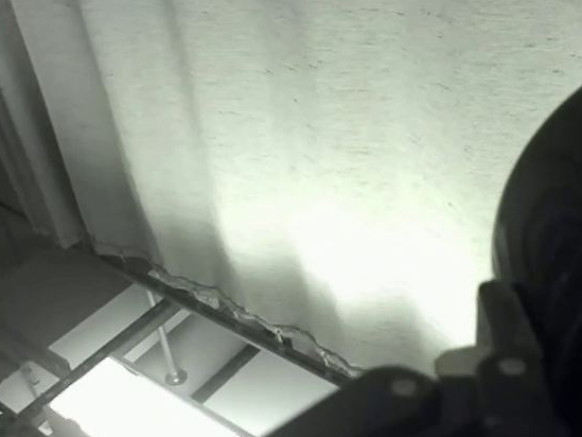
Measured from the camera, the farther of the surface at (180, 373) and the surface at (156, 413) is the surface at (180, 373).
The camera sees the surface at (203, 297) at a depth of 7.2 ft.
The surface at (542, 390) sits 0.4 ft from the camera.
